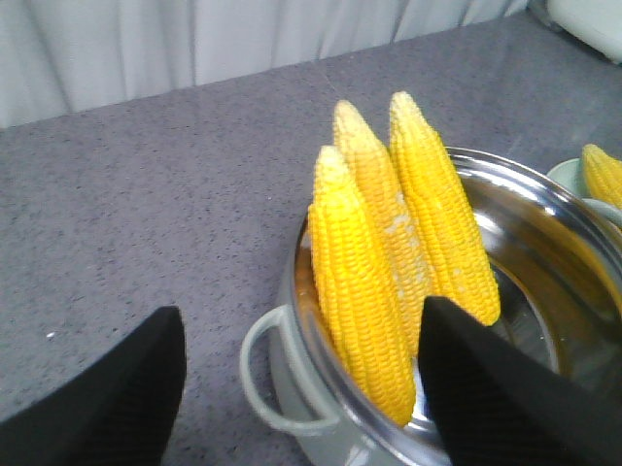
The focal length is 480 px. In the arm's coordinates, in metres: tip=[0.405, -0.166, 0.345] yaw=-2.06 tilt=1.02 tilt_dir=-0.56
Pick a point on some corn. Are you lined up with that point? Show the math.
Corn: pixel (355, 285)
Spot straight below the gripper: below the image
Gap right in the image ≈ 0.049 m
Gap up in the image ≈ 0.084 m
Image right, in the arm's axes = (cos(yaw), sin(yaw)) = (cos(-2.06), sin(-2.06)) = (-0.470, -0.883)
Image up, in the arm's axes = (-sin(yaw), cos(yaw)) = (0.883, -0.470)
Move = gap right · image right + gap up · image up = 0.049 · (-0.470, -0.883) + 0.084 · (0.883, -0.470) = (0.051, -0.083) m
Goal = tip + move = (0.405, -0.166) + (0.051, -0.083) = (0.456, -0.249) m
Length of the move = √(0.051² + (-0.083)²) = 0.097 m
Lined up (within 0.02 m)? 0.097 ≥ 0.02, so no
